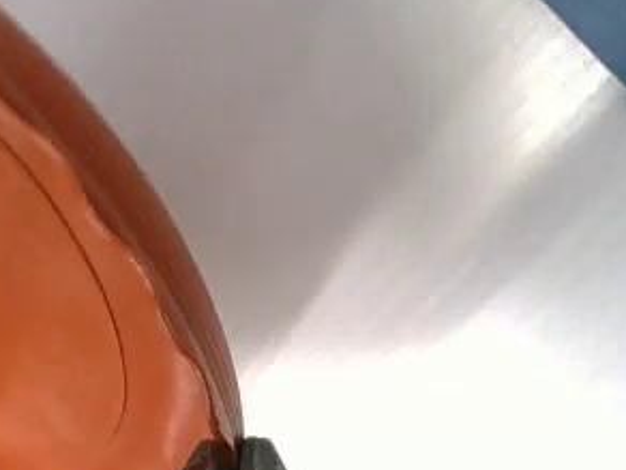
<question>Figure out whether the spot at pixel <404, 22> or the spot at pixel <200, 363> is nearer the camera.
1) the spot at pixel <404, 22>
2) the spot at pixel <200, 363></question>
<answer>2)</answer>
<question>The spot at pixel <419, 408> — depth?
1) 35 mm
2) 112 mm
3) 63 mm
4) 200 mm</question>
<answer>4)</answer>
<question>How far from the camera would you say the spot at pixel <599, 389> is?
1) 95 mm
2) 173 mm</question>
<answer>2)</answer>
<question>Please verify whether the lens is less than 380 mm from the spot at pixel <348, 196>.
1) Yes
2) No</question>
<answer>1)</answer>
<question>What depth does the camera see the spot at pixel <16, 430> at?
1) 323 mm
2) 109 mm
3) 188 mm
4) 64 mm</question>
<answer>3)</answer>
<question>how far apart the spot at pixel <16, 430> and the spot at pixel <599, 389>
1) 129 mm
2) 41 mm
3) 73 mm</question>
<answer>1)</answer>
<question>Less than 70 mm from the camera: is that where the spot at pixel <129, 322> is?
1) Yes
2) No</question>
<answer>2)</answer>
